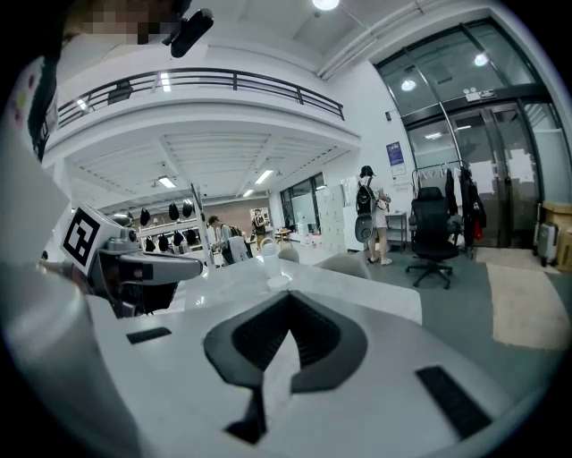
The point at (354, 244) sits 2784 millimeters from the camera.
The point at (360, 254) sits 2504 millimeters from the camera.
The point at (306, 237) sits 4603 millimeters from the camera.
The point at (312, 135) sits 2084 millimeters from the camera.
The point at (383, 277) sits 1546 millimeters from the camera.
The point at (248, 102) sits 1362 millimeters from the camera.
